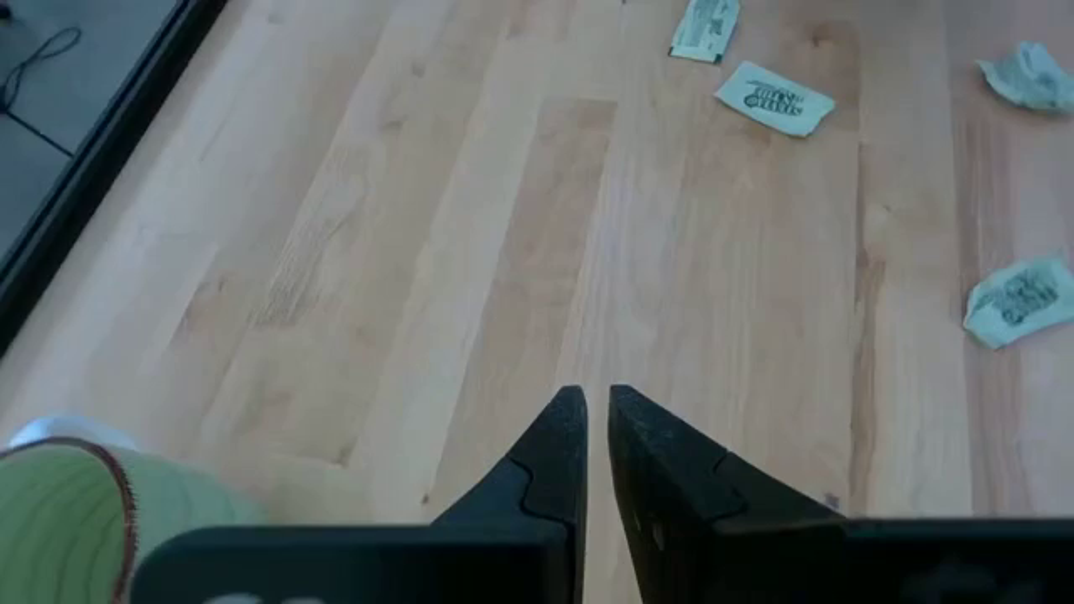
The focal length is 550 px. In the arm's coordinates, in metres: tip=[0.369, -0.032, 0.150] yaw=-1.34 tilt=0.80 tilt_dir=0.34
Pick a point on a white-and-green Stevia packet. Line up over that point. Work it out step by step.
White-and-green Stevia packet: pixel (759, 93)
Where the gripper would land: (603, 494)
Offset right in the picture ~ 0.104 m
Offset up in the picture ~ 0.229 m
Picture right, in the arm's axes = (cos(yaw), sin(yaw)) = (cos(-1.34), sin(-1.34)) = (0.229, -0.973)
Picture up, in the arm's axes = (-sin(yaw), cos(yaw)) = (0.973, 0.229)
Move = offset right * picture right + offset up * picture up = 0.104 * (0.229, -0.973) + 0.229 * (0.973, 0.229) = (0.247, -0.049) m
Target = tip + move = (0.369, -0.032) + (0.247, -0.049) = (0.616, -0.081) m
Distance to move = sqrt(0.247**2 + (-0.049)**2) = 0.252 m
Lined up already (within 0.02 m)? 0.252 >= 0.02, so no
